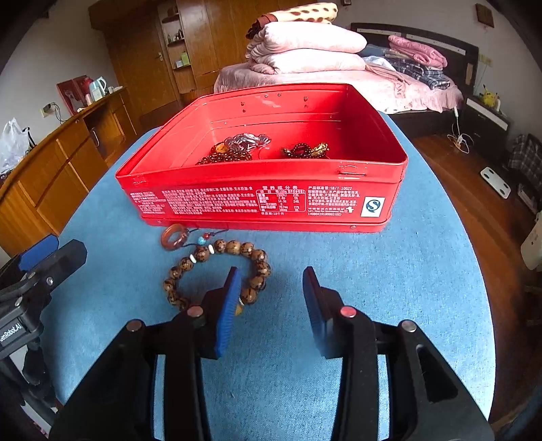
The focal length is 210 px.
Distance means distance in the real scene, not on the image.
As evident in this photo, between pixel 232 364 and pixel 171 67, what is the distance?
13.012 feet

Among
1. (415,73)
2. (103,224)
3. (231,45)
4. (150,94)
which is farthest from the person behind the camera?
(150,94)

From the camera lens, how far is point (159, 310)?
0.445 ft

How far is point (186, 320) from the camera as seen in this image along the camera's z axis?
7.0cm

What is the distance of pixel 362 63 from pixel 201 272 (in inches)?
56.82

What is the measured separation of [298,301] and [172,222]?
0.450 ft

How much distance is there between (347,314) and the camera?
2.91 inches

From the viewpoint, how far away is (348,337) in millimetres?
65

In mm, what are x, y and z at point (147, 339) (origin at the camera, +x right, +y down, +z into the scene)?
(-50, 46, 62)

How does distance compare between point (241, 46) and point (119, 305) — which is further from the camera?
point (241, 46)

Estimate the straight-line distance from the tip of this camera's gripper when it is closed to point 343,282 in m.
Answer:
0.049

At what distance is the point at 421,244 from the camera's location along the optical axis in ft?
0.470

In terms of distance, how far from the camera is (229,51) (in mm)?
2345

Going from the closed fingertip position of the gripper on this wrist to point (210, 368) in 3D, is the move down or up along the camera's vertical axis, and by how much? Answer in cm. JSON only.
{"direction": "down", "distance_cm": 5.7}

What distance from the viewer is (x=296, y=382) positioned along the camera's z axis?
0.096m

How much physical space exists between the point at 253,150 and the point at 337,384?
26.4 cm

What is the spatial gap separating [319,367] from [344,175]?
0.118 metres

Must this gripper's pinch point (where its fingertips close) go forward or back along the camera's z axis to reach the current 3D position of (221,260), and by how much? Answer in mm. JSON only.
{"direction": "forward", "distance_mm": 31}

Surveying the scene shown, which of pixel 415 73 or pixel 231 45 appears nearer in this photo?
pixel 415 73

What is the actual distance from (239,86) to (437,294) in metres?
1.577

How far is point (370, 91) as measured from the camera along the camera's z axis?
2.741ft

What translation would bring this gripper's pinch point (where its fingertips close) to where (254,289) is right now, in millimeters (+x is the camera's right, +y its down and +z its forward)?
(-12, 7, 4)

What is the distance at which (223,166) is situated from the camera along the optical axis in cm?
12.9

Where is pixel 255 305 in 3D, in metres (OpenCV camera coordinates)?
(-0.011, 0.056, 0.133)

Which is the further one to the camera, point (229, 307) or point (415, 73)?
point (415, 73)

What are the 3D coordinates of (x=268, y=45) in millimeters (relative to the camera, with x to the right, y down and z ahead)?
(-18, -910, 782)

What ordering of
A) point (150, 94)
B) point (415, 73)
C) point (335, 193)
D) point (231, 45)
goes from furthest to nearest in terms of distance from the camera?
point (150, 94)
point (231, 45)
point (415, 73)
point (335, 193)
